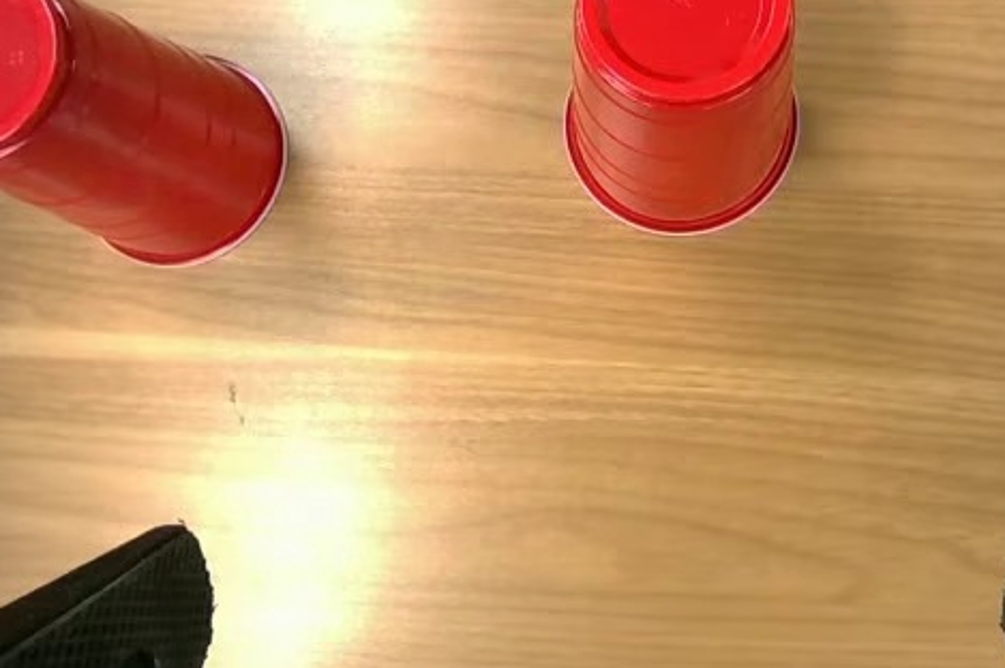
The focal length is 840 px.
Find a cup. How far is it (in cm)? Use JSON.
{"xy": [142, 138], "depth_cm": 29.0}
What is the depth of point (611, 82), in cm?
23.9
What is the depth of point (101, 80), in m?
0.268
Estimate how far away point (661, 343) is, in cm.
33.9
